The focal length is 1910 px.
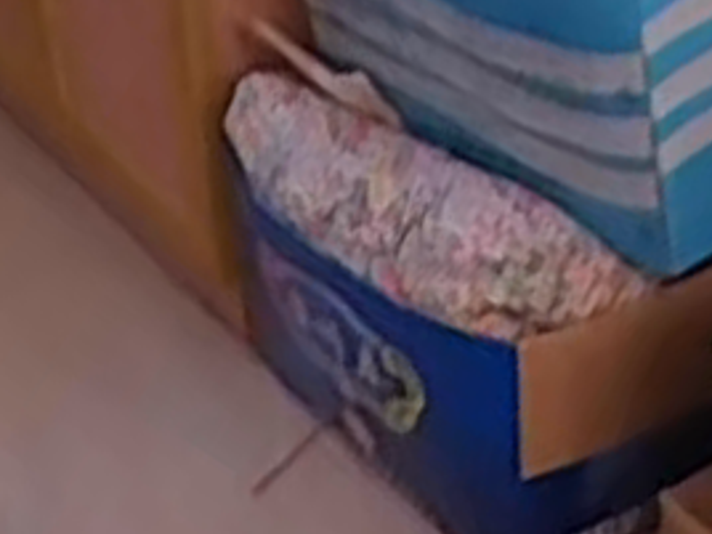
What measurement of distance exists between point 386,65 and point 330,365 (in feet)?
0.81

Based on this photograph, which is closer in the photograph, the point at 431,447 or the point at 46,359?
the point at 431,447

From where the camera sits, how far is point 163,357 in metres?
1.75

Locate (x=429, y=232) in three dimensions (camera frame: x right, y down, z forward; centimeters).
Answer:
(5.2, -2.5, 139.4)

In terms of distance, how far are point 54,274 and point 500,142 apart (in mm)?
609

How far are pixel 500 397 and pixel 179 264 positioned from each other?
49.1 centimetres

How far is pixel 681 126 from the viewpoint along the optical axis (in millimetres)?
1300

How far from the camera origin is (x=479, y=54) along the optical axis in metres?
1.37

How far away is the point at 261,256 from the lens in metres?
1.61

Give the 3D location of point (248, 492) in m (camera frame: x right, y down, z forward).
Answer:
(-0.092, 0.193, 1.628)

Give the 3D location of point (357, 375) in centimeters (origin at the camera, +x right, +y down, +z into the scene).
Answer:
(0.1, 8.6, 151.1)

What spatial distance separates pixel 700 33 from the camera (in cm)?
127.8

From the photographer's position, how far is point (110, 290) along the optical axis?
1821 mm

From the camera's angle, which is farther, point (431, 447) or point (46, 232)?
point (46, 232)

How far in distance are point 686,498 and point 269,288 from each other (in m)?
0.41

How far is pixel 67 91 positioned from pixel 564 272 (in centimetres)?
69.1

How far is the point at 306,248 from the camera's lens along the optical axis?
57.82 inches

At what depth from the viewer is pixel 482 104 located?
4.578 feet

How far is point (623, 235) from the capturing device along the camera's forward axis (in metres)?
1.35

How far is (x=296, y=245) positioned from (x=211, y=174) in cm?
23.6
